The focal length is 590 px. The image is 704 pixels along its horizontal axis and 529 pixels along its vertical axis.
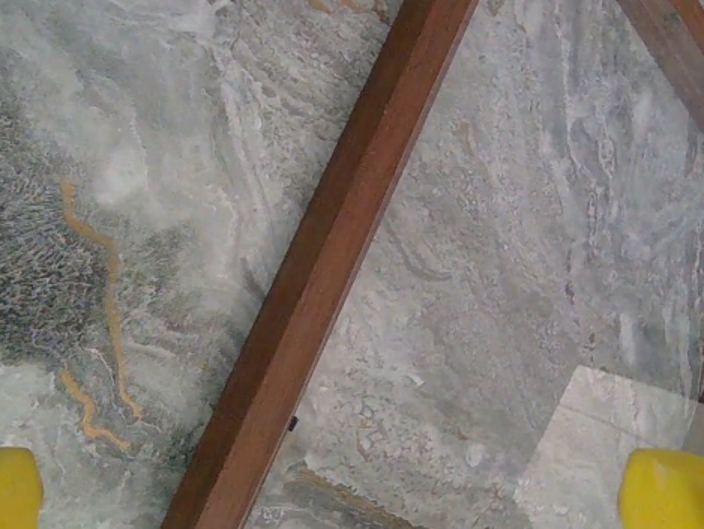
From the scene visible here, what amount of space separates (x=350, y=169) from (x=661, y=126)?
0.195 metres

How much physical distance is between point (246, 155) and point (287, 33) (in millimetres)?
35

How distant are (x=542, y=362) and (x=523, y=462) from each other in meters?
0.045

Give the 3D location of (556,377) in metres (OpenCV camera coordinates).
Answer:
(0.091, 0.051, 0.268)

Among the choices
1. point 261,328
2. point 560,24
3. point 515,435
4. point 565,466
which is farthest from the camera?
point 565,466

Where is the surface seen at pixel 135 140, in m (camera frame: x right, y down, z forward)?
(-0.052, -0.030, 0.140)

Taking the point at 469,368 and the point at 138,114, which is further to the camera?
the point at 469,368

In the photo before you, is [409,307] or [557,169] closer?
[409,307]

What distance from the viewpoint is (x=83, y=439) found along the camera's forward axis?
0.144 metres

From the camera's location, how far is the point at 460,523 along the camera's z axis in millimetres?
244

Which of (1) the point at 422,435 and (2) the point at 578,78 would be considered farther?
(2) the point at 578,78

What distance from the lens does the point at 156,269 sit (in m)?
0.148

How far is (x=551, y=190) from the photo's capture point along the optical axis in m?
0.243

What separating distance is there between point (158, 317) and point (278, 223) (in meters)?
0.042

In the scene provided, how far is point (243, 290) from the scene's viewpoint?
0.165m

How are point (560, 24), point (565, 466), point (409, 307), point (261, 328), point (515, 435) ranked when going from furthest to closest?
point (565, 466)
point (515, 435)
point (560, 24)
point (409, 307)
point (261, 328)

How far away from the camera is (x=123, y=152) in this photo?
5.45 inches

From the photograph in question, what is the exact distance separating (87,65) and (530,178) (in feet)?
0.546

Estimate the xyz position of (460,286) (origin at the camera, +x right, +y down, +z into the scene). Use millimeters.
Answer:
(39, 8, 219)

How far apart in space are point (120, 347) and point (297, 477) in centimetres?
7.5

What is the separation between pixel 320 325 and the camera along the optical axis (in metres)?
0.165

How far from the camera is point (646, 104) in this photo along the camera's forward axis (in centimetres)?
27.7

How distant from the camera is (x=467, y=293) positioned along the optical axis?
22.3cm
